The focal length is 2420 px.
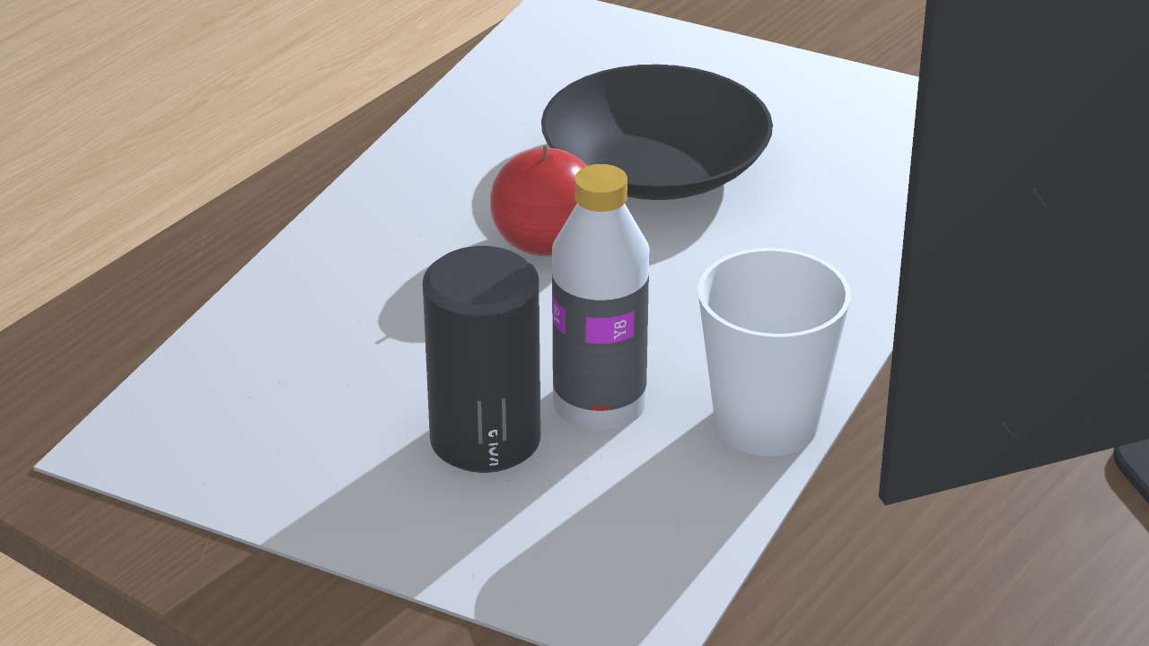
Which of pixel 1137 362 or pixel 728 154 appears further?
pixel 728 154

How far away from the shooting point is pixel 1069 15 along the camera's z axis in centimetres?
112.7

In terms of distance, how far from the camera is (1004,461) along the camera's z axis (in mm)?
1286

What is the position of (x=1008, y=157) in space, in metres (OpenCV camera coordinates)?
(0.209, -0.080, 1.164)

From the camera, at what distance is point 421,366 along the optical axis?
4.927 feet

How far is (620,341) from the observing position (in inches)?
55.67

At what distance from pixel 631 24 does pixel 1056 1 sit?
0.755 m

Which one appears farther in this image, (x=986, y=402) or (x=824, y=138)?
(x=824, y=138)

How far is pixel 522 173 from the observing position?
1562 millimetres

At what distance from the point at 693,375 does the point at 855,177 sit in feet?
0.838

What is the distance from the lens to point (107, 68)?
3137 millimetres

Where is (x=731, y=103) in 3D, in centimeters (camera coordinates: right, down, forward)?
(11.1, -15.5, 170.6)

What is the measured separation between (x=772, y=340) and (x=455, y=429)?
191 millimetres

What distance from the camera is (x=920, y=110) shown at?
1.132 metres

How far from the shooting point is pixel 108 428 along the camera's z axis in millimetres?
1453

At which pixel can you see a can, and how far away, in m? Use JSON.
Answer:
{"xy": [483, 358], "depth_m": 1.364}

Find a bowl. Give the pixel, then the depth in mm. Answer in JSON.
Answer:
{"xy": [661, 127], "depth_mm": 1718}

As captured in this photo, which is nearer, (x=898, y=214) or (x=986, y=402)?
(x=986, y=402)

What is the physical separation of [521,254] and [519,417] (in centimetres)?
22.5
